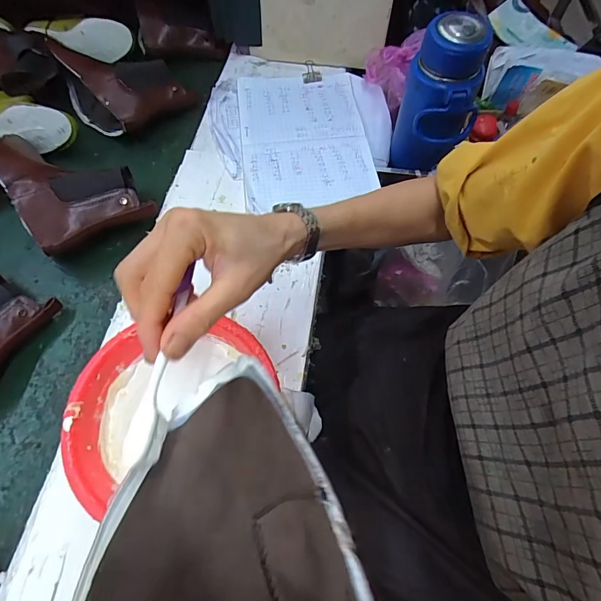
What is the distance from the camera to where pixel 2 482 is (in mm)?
435

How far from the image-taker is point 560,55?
633mm

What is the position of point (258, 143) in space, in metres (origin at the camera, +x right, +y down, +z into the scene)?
(-0.068, -0.257, 0.592)

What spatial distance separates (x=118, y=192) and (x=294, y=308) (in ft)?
0.969

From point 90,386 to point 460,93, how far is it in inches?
21.56

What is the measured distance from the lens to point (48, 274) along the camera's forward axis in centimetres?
53.1

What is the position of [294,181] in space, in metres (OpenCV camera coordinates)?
(-0.009, -0.184, 0.562)

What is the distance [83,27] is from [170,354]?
792 mm

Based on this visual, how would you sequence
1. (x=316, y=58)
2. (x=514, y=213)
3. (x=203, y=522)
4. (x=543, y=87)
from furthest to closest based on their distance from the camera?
(x=316, y=58), (x=543, y=87), (x=514, y=213), (x=203, y=522)

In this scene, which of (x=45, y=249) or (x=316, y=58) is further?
(x=316, y=58)

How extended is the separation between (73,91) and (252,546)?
80.1 cm

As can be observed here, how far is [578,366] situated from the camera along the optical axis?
0.212m

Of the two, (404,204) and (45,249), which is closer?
(404,204)

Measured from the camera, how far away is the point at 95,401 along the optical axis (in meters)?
0.377

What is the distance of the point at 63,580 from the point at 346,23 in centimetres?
81.9

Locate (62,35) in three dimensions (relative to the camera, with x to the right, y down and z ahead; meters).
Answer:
(-0.472, -0.528, 0.702)

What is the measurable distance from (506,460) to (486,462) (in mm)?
17

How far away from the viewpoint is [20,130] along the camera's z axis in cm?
59.3

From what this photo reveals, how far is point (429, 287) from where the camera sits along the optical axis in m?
0.717

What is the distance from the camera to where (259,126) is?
606 millimetres

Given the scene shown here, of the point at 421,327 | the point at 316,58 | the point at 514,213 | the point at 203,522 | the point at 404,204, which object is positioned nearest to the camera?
the point at 203,522

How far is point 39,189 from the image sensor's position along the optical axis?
489mm

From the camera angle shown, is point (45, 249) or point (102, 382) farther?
point (45, 249)
